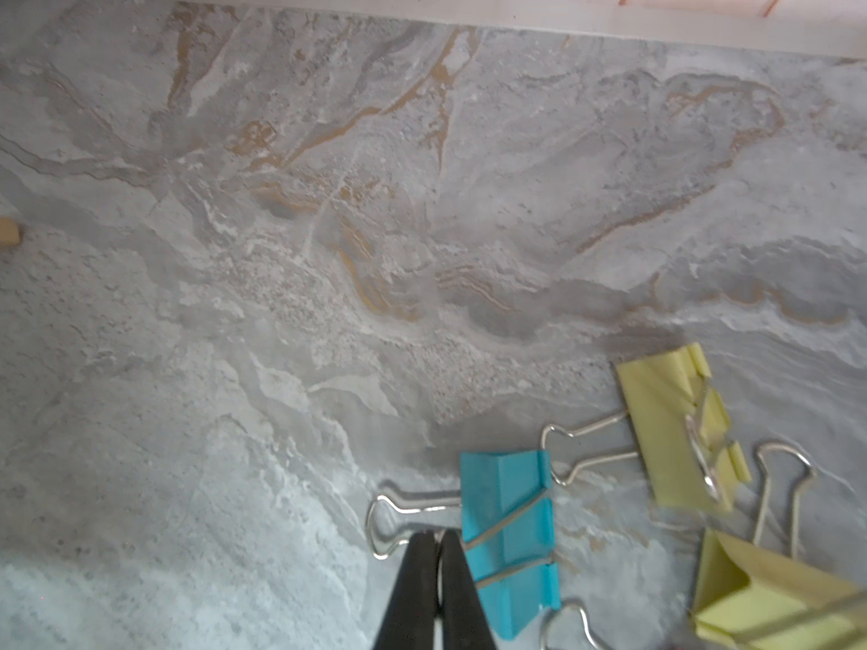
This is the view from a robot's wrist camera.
> If I drag the yellow clips straight toward the teal clip, which way does it move in the image, right or left?
A) right
B) left
B
> In a horizontally flipped copy of this photo, which side would the teal clip be on compared with the yellow clips, right or left?
A) left
B) right
B
> Sorting by position in the frame with the highest in the image listed first, which of the yellow clips or the teal clip comes first?
A) the yellow clips
B) the teal clip
A
